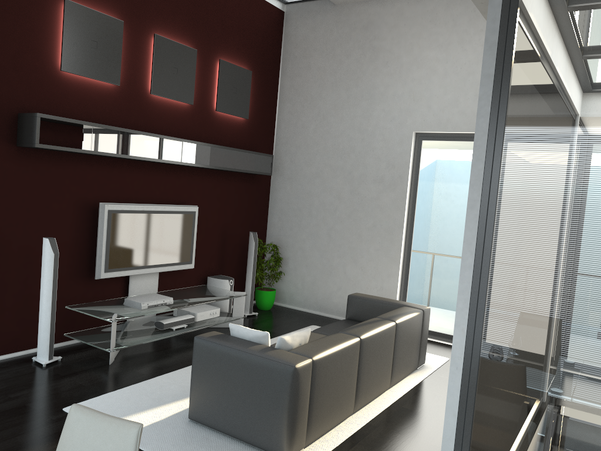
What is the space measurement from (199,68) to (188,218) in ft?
6.27

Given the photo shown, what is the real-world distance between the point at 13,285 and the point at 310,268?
4.05 metres

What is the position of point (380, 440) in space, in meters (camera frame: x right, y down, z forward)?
(0.59, 1.60, 3.87)

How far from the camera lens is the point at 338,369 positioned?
3.89 meters

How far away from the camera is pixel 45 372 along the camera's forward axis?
4621 millimetres

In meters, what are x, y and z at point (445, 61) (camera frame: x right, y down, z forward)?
(1.86, -2.10, 6.66)

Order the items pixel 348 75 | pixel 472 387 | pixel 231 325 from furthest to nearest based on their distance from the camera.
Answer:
pixel 348 75
pixel 231 325
pixel 472 387

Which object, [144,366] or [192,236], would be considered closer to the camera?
[144,366]

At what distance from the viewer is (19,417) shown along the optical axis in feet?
12.3

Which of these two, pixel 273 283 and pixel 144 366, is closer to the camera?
pixel 144 366

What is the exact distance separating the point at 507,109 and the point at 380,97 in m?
5.34

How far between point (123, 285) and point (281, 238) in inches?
109

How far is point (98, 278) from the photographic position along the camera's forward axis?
5465mm

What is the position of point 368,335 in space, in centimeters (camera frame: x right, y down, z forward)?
(57, 91, 435)

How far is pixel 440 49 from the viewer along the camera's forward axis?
22.0ft

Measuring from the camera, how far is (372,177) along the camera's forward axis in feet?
23.7

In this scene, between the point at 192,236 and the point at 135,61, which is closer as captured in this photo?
the point at 135,61

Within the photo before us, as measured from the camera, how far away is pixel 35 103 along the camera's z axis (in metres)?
4.87

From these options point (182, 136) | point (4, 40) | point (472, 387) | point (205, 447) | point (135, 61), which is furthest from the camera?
point (182, 136)

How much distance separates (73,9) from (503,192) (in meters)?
4.69

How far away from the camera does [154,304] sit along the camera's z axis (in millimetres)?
5510

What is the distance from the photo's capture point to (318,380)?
3657 millimetres

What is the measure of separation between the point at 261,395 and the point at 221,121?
14.6 feet
